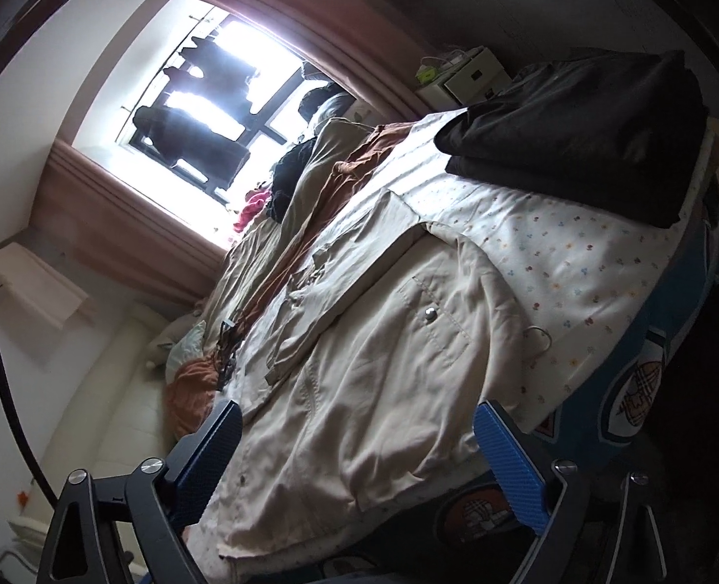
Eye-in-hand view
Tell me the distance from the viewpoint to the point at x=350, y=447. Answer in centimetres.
29.2
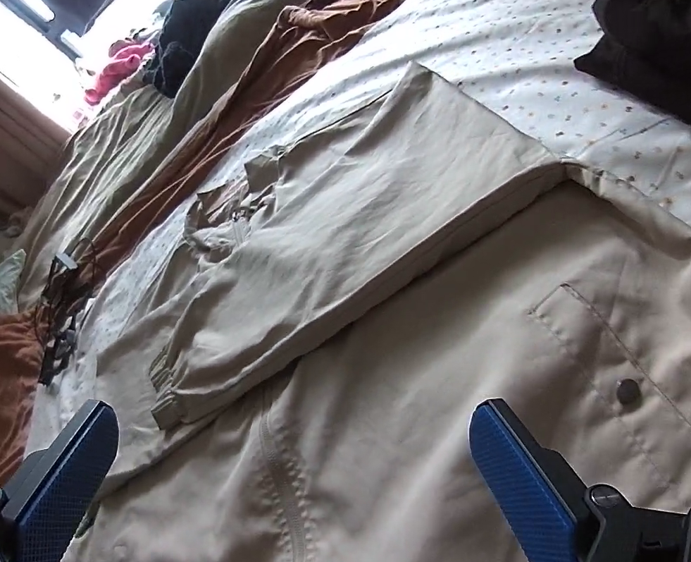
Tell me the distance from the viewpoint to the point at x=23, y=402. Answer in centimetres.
77.6
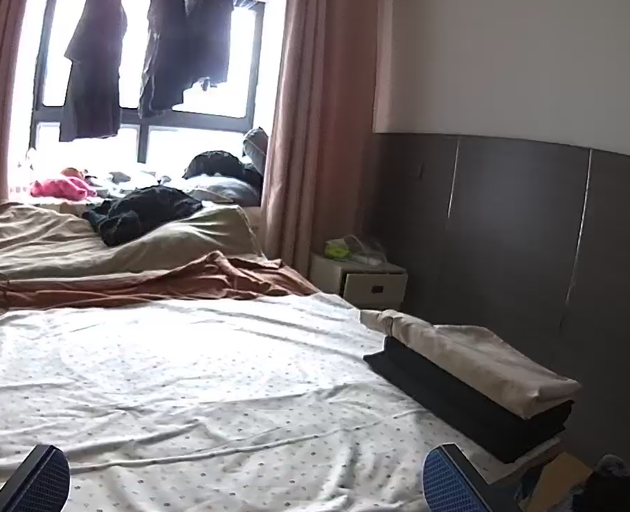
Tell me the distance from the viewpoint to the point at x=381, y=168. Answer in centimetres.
245.9
